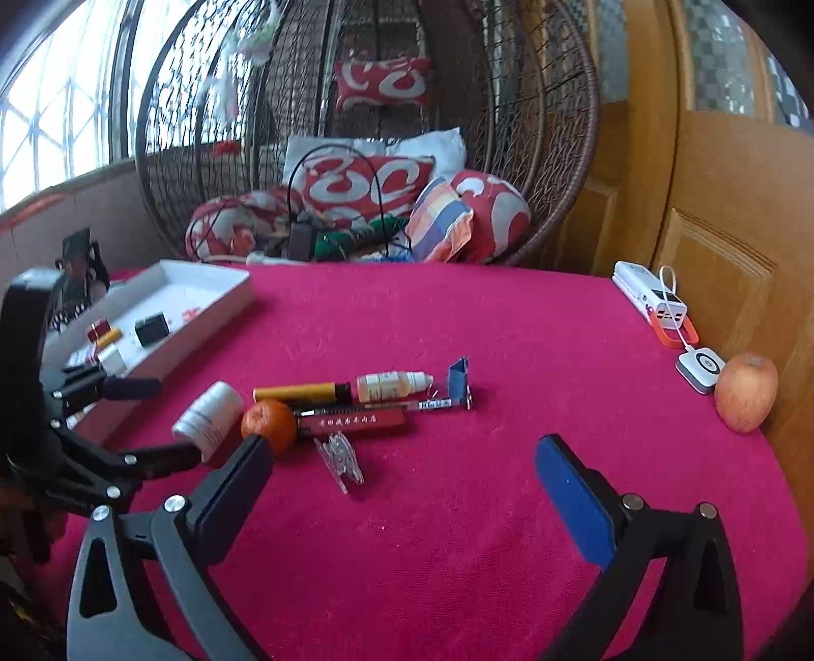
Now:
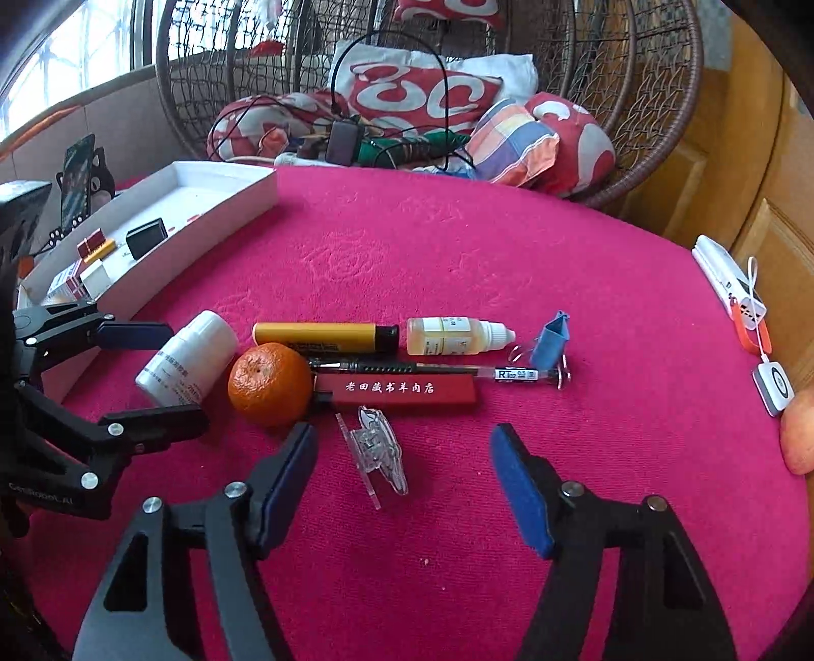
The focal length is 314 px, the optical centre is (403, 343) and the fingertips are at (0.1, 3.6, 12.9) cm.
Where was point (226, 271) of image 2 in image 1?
[223, 355]
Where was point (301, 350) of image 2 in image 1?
[288, 403]
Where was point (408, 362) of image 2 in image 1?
[359, 405]
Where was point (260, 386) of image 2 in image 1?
[263, 427]
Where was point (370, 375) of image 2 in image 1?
[334, 415]
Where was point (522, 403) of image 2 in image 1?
[443, 422]
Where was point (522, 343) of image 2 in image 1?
[439, 383]
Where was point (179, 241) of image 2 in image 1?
[184, 334]
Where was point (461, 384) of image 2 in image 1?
[394, 414]
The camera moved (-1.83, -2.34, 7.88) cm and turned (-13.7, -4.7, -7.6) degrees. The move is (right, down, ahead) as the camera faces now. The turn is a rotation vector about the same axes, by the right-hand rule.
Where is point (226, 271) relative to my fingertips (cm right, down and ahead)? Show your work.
Match in image 1: (223, 355)
Lens distortion: too large to triangulate
Depth ≈ 21.7 cm
Right of the camera ≈ -14.1 cm
Down from the camera ≈ -5.8 cm
From the fingertips = (right, down, depth) - fingertips = (-14.1, -5.8, 21.7) - (0.1, 3.6, 12.9) = (-14.2, -9.4, 8.8) cm
If I closed now, would that point be between the fingertips? no
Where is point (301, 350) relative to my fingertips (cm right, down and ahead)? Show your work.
Match in image 1: (288, 403)
Lens distortion: too large to triangulate
Depth ≈ 15.7 cm
Right of the camera ≈ -5.3 cm
Down from the camera ≈ 0.3 cm
From the fingertips = (right, down, depth) - fingertips = (-5.3, 0.3, 15.7) - (0.1, 3.6, 12.9) = (-5.4, -3.3, 2.8) cm
If I closed now, would that point be between the fingertips? no
